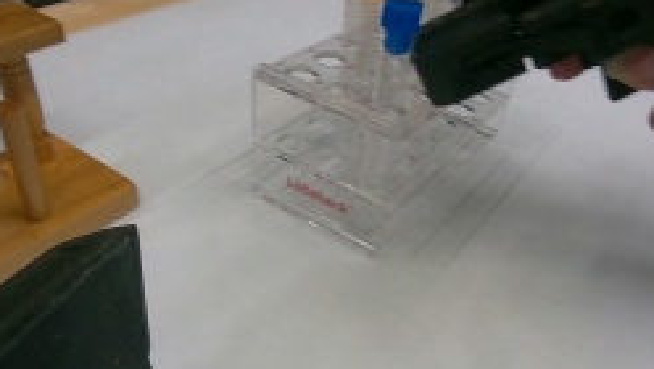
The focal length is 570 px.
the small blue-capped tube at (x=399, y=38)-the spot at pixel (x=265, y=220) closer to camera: the small blue-capped tube at (x=399, y=38)
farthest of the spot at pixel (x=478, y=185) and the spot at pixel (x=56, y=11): the spot at pixel (x=56, y=11)
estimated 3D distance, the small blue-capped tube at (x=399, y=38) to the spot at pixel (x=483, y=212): 127mm
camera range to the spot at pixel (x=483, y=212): 318mm
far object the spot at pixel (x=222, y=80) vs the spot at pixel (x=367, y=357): the spot at pixel (x=222, y=80)
